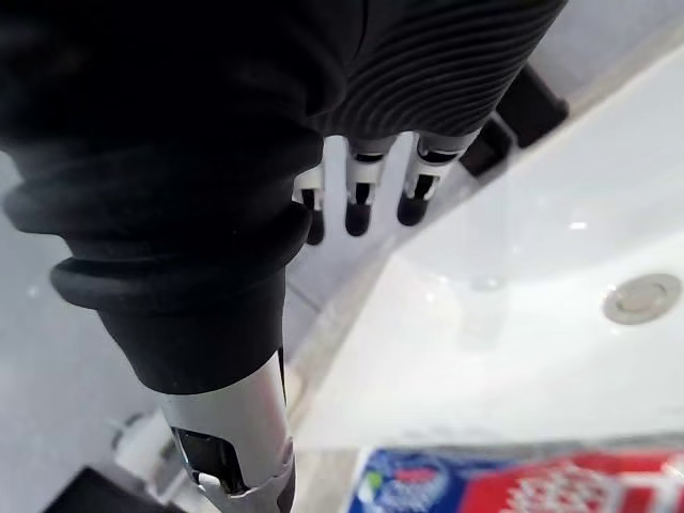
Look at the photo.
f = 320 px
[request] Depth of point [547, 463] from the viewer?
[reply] 11.5 centimeters.
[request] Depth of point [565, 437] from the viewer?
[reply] 17.6 centimeters.
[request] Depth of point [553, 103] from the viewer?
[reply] 32.9 centimeters.
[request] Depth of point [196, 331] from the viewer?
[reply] 6.3 centimeters.
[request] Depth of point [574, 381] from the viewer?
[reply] 24.0 centimeters.
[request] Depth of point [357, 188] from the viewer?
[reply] 13.8 centimeters.
